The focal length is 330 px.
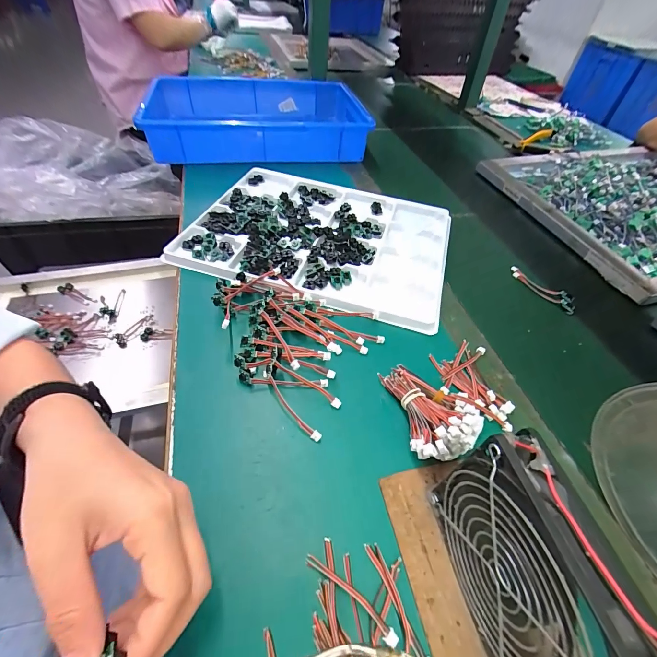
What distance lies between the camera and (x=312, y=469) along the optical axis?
0.280 m

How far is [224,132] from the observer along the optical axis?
57.4cm

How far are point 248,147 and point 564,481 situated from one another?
25.73 inches

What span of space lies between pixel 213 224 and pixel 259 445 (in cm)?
33.3

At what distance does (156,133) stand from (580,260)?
719 mm

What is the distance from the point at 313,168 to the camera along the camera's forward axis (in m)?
0.662

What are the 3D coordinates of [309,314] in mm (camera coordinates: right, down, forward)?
(-21, -16, 369)

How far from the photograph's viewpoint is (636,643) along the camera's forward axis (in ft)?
0.436

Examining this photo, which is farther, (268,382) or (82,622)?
(268,382)

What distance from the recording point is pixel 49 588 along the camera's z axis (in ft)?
0.467

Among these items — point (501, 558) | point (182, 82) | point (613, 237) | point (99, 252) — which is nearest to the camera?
point (501, 558)

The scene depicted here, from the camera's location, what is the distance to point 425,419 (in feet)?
0.931

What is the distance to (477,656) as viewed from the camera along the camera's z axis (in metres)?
0.210

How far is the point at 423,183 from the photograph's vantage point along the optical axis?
1.008 metres

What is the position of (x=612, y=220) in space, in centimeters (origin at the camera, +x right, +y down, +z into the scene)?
(45.4, -17.2, 52.8)

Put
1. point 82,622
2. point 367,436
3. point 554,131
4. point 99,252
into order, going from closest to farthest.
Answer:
point 82,622
point 367,436
point 554,131
point 99,252

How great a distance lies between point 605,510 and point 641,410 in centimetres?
10.4

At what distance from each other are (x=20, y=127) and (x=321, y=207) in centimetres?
98.1

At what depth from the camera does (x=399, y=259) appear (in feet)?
1.555

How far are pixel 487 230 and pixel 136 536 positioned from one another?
625mm

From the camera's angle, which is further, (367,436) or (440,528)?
(367,436)

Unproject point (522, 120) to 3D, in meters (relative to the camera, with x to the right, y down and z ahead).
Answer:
(0.555, -0.595, 0.946)

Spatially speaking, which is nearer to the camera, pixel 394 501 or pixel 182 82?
pixel 394 501
